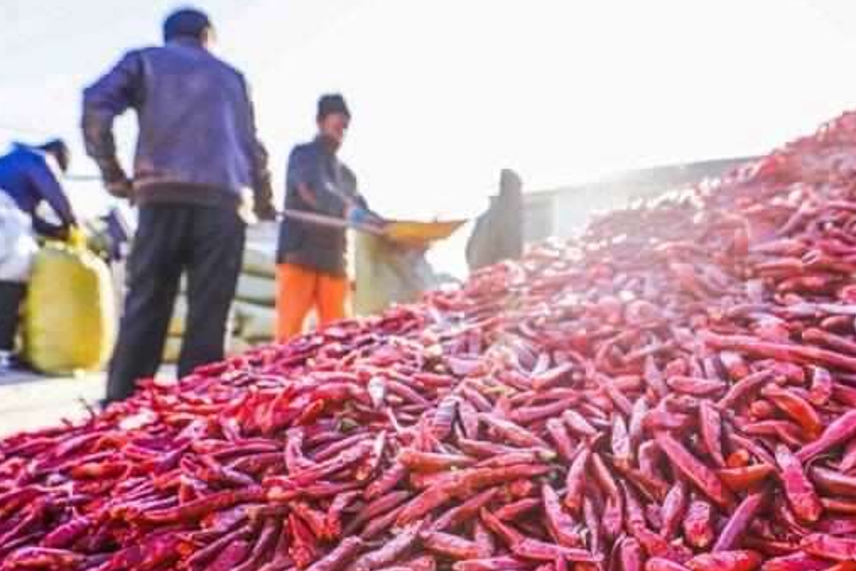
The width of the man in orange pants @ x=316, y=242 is 1.7 ft.
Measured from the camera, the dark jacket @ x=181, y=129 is 9.3 ft away.
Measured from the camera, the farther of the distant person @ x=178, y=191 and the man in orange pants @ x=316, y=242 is the man in orange pants.
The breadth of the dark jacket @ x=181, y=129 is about 2.1 ft.
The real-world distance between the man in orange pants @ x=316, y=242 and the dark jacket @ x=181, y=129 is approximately 3.5 ft.
